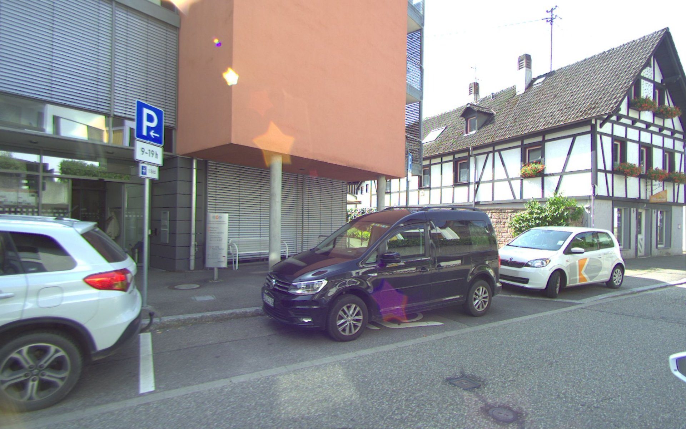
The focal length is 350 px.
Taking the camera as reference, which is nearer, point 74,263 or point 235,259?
point 74,263

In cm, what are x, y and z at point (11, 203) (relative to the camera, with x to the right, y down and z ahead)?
(-770, -31, 811)

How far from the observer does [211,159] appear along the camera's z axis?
32.9ft

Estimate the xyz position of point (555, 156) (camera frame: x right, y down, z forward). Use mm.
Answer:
(8748, -2418, 14692)

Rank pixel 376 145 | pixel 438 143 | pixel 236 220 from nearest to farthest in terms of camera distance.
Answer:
pixel 236 220
pixel 376 145
pixel 438 143

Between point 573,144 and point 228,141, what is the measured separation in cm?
1338

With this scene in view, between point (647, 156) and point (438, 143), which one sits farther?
point (438, 143)

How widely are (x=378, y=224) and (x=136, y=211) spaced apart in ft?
29.6

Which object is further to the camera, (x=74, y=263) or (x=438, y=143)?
(x=438, y=143)

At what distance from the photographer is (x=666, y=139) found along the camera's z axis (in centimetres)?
1649

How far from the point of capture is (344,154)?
10.6 m

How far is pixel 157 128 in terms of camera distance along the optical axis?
238 inches

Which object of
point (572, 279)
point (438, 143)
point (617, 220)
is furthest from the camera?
point (438, 143)

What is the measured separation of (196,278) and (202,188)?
2.73 m

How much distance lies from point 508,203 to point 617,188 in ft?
13.5

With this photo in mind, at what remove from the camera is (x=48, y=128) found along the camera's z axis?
7363 mm

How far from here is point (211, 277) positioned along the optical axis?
8166mm

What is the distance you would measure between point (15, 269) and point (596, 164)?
54.5ft

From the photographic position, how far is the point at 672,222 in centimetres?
1685

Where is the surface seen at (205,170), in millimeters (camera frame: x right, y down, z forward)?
(-3965, -1262, 9950)

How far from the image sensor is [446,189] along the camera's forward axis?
2013 centimetres

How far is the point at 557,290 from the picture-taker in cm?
806

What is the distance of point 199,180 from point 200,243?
1730 millimetres
